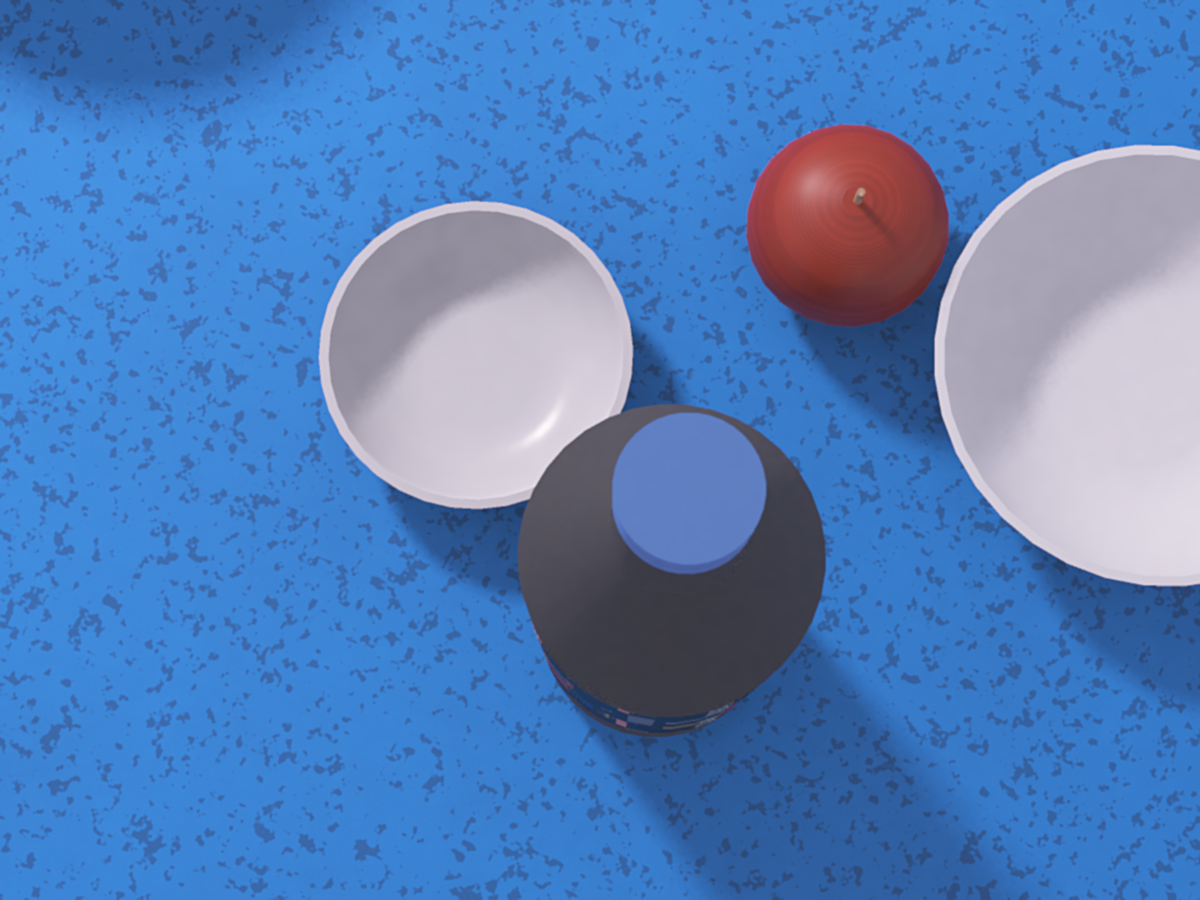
I want to know how far the bottle seen at (669, 566) is from the camera. Give it in cm. Answer in JSON. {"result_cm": 44.0}
Along the viewing direction, how far away is the spot at (1037, 381) in cm? Answer in JSON. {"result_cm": 74.1}
Camera distance of the bowl seen at (472, 352) in cm? Answer in JSON. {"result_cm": 74.3}
depth of the spot at (79, 40)
Give it in cm. Answer in JSON. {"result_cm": 76.5}
For this image, determine the depth of the spot at (1174, 220). Give it in cm. Answer in JSON. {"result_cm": 73.7}
From the camera, how far is the spot at (1171, 784) in cm? Answer in JSON. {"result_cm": 72.3}
How far is the spot at (150, 426) from me, looking through this camera in cm? Answer in JSON. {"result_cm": 74.3}
From this vantage point, how far off is the spot at (1073, 405) in cm? Answer in JSON. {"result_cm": 73.9}
